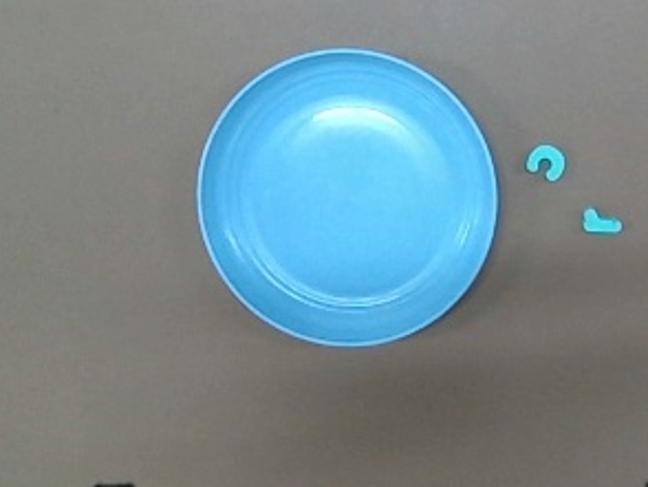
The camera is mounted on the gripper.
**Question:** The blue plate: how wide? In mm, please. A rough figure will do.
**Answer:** 199 millimetres

